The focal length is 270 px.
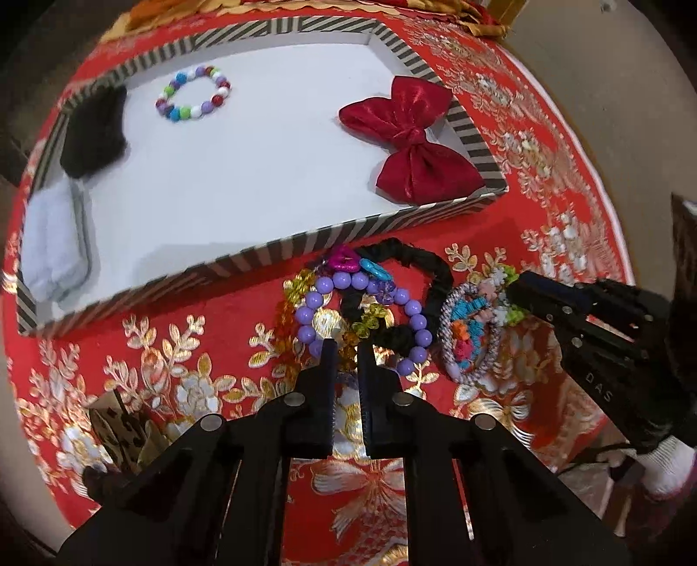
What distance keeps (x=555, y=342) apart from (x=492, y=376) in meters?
0.083

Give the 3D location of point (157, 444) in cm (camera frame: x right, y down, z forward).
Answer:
(-10.0, 8.5, 9.8)

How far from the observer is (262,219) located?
14.4 centimetres

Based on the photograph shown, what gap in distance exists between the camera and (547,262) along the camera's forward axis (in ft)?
0.619

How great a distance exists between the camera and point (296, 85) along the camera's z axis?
17.0 cm

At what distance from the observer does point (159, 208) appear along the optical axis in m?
0.132

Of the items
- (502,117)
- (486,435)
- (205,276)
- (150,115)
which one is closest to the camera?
(486,435)

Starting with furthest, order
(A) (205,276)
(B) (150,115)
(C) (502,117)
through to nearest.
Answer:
(C) (502,117) → (B) (150,115) → (A) (205,276)

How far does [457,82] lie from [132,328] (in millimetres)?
375

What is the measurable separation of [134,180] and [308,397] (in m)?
0.178

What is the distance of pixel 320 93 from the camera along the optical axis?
0.172m

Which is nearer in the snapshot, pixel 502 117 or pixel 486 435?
pixel 486 435

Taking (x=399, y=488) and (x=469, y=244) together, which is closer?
(x=399, y=488)

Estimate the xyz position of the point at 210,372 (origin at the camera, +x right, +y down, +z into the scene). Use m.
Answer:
(-0.072, 0.046, 0.124)

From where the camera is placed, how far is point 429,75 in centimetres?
16.2

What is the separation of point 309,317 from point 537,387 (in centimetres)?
18.5

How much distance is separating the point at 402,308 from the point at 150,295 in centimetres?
13.6

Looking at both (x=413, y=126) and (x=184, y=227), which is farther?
(x=413, y=126)

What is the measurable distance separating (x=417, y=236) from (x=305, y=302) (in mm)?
81

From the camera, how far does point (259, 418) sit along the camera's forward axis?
70 mm

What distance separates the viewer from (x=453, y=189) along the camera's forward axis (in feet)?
0.492

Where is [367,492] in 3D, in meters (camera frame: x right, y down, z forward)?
(0.014, 0.124, 0.125)

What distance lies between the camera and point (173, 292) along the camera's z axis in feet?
0.400
